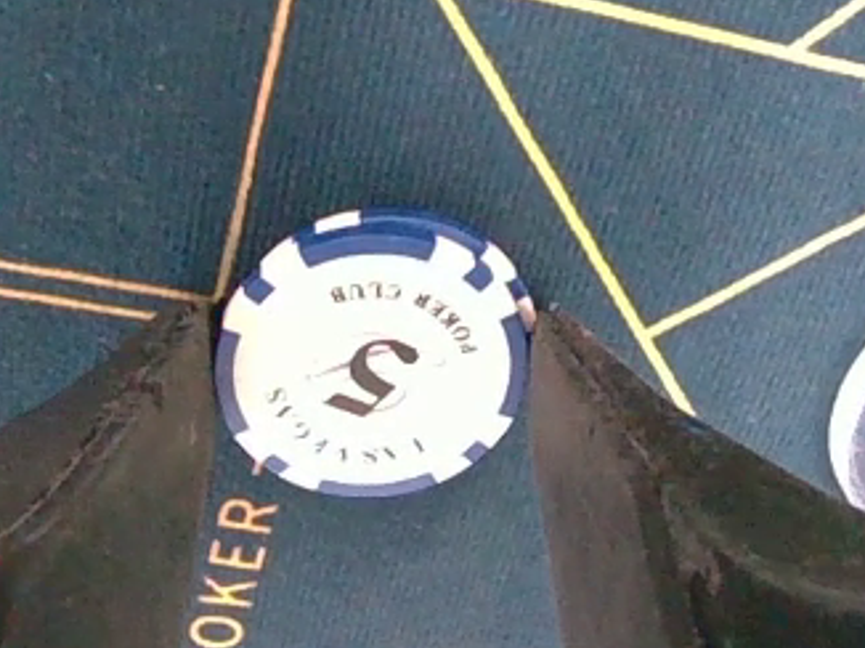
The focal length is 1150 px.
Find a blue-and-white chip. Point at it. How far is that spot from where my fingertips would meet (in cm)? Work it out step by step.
Where the fingertips would meet: at (367, 331), depth ≈ 14.9 cm
Blue-and-white chip: at (370, 327), depth ≈ 14.2 cm
Ahead = object depth - fingertip depth = 14.2 - 14.9 = -0.7 cm
Right of the fingertips ≈ 0.0 cm
Down from the fingertips ≈ -0.1 cm
Distance = sqrt(ahead^2 + right^2 + down^2) = sqrt((-0.7)^2 + 0.0^2 + (-0.1)^2) = 0.7 cm
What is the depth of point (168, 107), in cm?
13.5
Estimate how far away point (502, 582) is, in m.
0.171
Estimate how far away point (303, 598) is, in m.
0.170
